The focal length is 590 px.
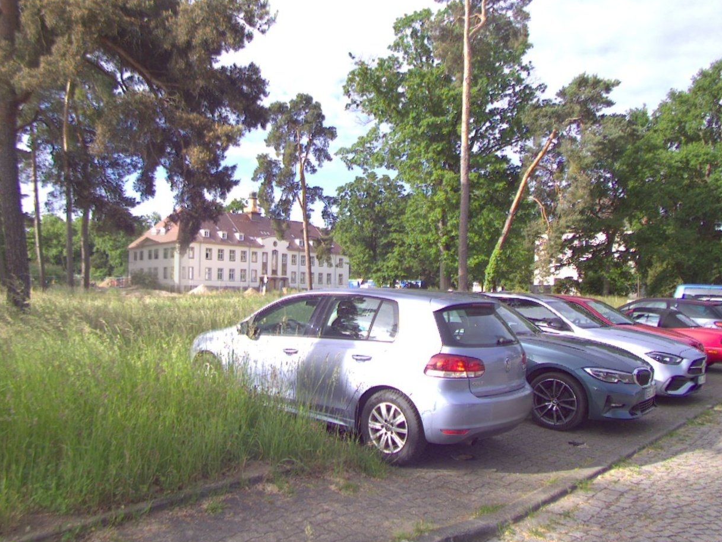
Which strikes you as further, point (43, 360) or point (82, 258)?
point (82, 258)

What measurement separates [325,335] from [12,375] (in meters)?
2.75

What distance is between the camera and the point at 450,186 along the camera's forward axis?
5185 cm

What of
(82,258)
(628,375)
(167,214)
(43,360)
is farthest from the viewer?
(82,258)

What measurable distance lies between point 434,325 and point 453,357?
0.31 metres

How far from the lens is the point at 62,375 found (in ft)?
15.0

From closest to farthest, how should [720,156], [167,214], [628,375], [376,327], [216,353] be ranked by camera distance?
[216,353] → [376,327] → [628,375] → [167,214] → [720,156]

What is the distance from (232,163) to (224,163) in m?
0.14

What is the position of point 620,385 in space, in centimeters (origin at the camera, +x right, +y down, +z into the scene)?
(277, 119, 668)

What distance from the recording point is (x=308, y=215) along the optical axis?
6539 cm

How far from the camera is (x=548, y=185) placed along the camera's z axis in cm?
5495

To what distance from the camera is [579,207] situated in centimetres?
5401

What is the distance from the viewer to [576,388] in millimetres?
6753

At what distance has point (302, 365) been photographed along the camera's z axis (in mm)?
5046

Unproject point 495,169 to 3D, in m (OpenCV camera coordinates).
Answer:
(13.19, -9.67, 60.83)

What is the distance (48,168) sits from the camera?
1161cm

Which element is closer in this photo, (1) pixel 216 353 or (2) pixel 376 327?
(1) pixel 216 353

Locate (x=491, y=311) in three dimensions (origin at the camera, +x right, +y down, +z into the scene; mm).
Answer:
(1233, 377, 5859)

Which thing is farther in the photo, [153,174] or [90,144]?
[153,174]

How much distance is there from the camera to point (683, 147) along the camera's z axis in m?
70.3

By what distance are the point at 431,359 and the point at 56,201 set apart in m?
9.76

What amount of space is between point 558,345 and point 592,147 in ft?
153

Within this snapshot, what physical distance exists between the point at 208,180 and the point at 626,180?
2398 inches
